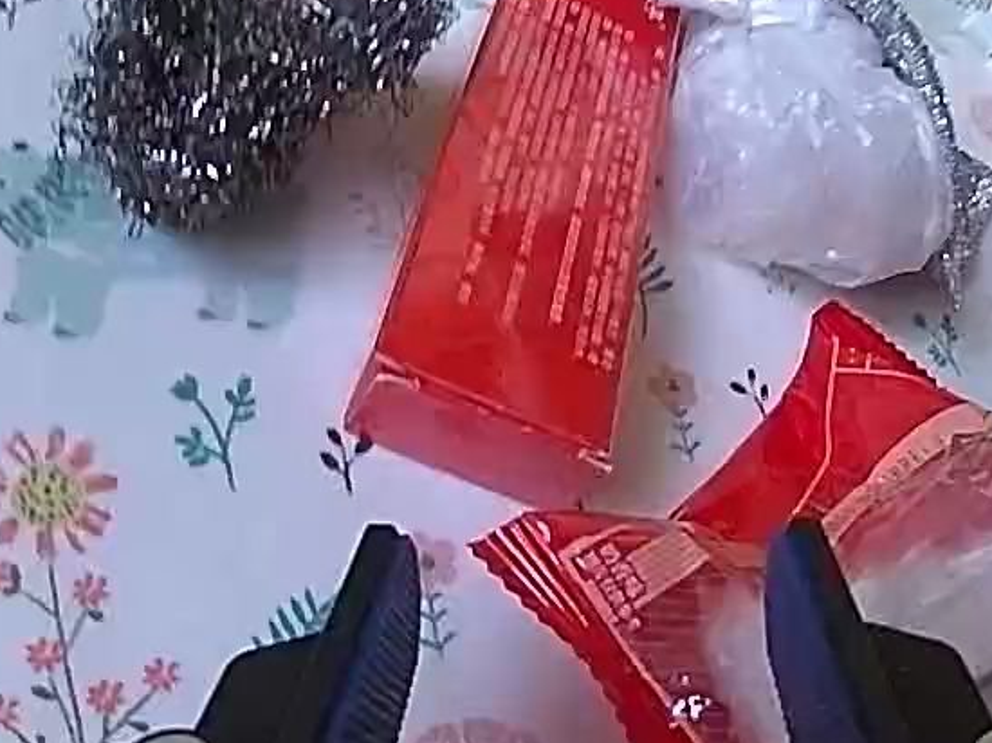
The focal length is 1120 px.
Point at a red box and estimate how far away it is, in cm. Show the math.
Pixel: (547, 206)
Opposite edges: (435, 163), (650, 235)
Size in the image = √((650 - 435)² + (235 - 163)²) = 227 px
Real size ≈ 4.1 cm
Depth = focal length × real size / size in the image = 1120 × 4.1 / 227 = 20.2 cm
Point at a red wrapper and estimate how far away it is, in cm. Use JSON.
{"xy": [628, 603], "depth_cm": 14.2}
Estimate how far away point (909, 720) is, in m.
0.086
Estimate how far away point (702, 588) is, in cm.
14.8
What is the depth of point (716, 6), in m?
0.223
